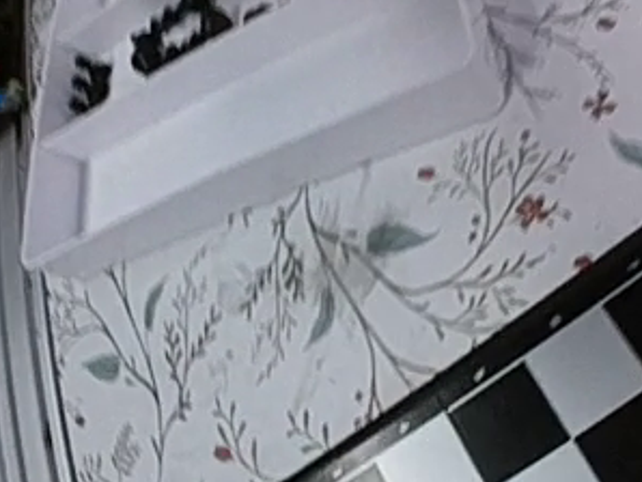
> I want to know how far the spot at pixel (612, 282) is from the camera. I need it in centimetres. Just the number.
23
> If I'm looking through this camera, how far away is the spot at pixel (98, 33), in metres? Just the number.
0.45
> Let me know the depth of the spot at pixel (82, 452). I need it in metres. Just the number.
0.36
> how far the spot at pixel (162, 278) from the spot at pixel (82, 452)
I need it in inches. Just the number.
4
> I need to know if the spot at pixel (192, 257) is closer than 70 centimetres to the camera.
yes
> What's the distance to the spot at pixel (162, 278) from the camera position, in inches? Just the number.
14
